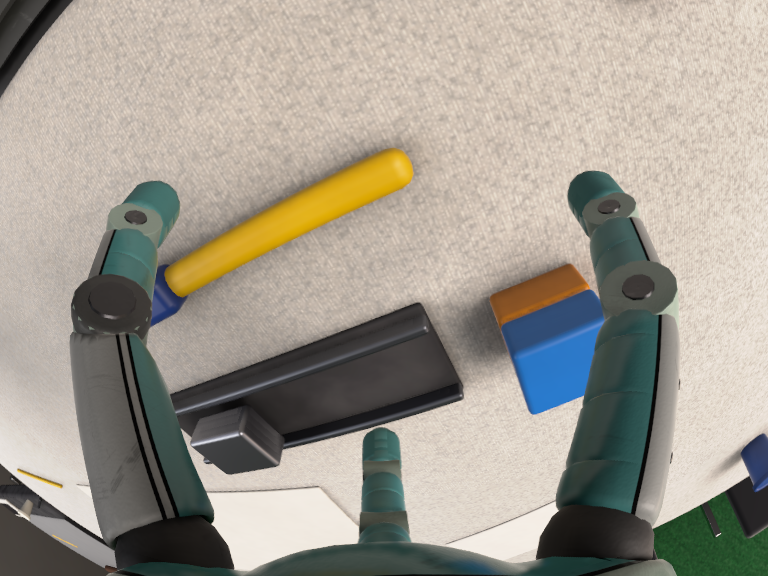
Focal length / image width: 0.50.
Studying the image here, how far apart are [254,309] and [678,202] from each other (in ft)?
0.968

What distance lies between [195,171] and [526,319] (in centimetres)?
20.5

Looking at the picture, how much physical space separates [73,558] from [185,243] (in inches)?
109.73

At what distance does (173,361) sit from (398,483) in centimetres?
21.8

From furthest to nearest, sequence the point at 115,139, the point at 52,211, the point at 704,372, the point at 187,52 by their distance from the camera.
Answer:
1. the point at 704,372
2. the point at 52,211
3. the point at 115,139
4. the point at 187,52

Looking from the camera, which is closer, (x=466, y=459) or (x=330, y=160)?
(x=330, y=160)

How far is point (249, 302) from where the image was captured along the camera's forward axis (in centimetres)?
24.3

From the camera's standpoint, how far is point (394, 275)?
0.762ft

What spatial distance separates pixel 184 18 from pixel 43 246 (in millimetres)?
204

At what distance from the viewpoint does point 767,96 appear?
15.1 cm

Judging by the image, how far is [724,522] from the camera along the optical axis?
3.704ft

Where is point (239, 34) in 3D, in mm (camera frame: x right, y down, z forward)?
(-72, -127, 155)

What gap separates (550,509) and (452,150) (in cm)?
48.0

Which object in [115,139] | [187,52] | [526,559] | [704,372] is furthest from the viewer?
[526,559]

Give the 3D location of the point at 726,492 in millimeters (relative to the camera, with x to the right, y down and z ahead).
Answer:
(1227, 733, 851)

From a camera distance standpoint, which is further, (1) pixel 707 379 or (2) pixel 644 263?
(1) pixel 707 379

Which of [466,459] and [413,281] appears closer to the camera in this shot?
[413,281]

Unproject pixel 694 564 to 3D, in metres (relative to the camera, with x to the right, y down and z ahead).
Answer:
(1.493, 1.330, 1.075)

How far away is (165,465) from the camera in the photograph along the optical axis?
0.048 metres

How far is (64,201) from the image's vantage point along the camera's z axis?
0.648 feet

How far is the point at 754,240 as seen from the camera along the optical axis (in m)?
0.213

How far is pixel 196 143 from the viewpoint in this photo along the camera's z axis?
185mm

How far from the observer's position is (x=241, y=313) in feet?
0.813
